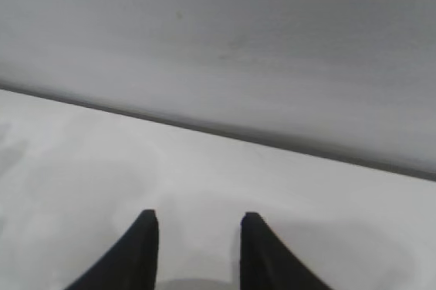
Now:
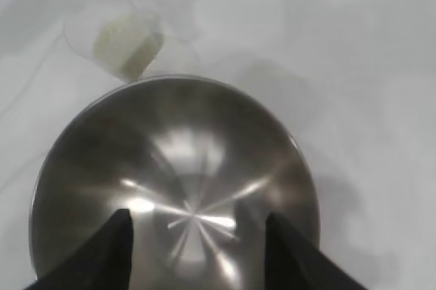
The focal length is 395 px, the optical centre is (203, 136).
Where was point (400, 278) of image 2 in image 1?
out of view
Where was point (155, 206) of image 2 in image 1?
out of view
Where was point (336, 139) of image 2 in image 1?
out of view
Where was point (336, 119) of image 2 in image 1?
out of view
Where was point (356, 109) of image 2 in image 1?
out of view
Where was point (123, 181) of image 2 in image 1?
out of view
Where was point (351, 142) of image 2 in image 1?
out of view
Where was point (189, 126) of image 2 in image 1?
out of view
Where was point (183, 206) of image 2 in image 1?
out of view
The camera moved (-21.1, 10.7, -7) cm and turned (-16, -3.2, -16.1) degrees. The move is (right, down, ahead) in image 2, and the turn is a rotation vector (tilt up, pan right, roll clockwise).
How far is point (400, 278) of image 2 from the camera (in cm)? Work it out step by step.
Match in image 1: out of view, so can't triangulate
Depth ≈ 32.1 cm
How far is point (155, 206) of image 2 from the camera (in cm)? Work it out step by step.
Match in image 1: out of view, so can't triangulate
Depth ≈ 37.9 cm
